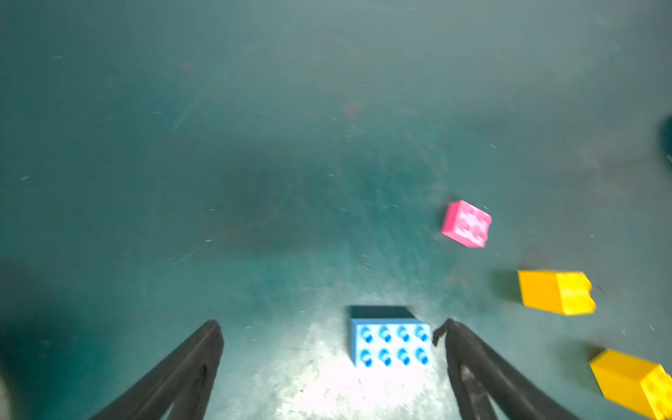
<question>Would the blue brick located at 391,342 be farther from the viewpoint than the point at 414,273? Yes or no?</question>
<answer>no</answer>
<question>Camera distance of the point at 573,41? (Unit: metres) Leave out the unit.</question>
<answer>0.325</answer>
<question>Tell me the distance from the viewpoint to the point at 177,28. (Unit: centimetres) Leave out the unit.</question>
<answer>22.0</answer>
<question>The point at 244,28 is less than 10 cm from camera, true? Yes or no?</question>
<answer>no</answer>
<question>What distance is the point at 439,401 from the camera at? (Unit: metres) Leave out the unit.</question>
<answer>0.206</answer>
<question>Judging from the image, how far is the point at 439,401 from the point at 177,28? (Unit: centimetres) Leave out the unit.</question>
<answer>39.6</answer>
